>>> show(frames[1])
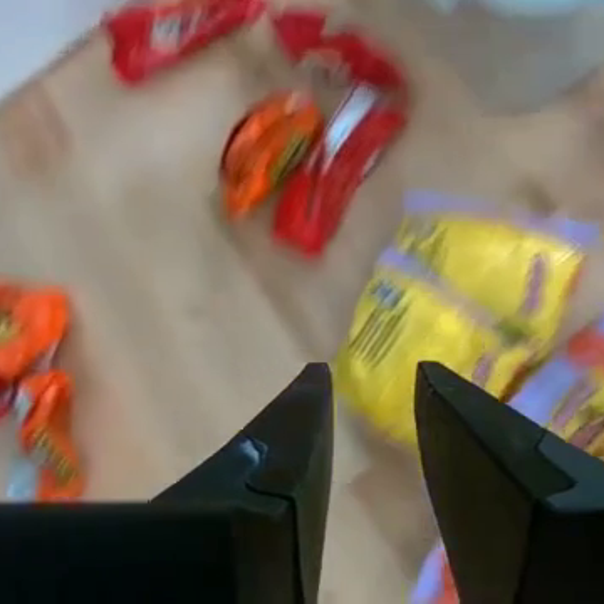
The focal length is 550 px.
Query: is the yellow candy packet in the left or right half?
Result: right
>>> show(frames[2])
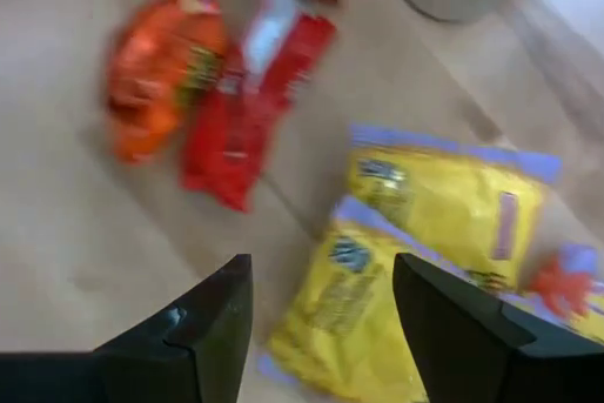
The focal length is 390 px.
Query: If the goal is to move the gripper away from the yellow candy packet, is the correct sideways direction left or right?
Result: left
